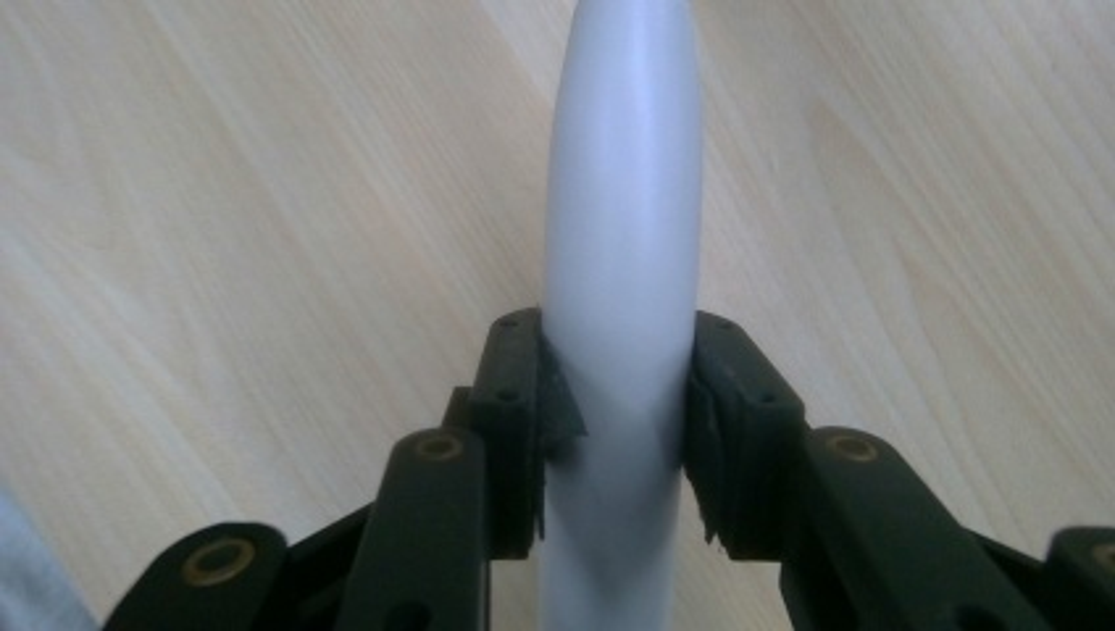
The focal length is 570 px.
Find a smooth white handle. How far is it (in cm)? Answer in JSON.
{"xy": [624, 198], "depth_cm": 8.1}
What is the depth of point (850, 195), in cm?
17.4
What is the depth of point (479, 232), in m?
0.17
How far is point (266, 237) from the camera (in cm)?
16.8
